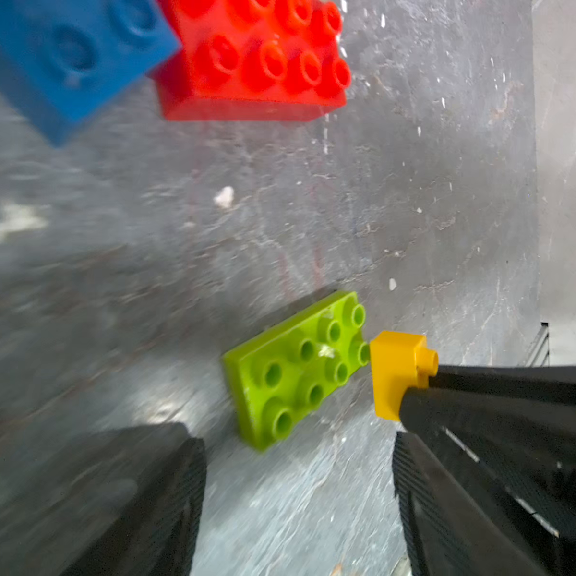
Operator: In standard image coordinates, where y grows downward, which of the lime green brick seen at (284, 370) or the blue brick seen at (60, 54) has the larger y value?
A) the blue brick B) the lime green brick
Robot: B
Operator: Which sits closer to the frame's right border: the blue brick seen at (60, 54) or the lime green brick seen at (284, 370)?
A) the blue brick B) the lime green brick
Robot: B
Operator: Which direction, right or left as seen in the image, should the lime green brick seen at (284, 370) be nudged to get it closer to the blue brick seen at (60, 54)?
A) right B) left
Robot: B
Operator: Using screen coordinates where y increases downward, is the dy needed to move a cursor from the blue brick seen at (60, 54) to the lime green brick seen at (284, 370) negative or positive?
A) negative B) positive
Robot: B
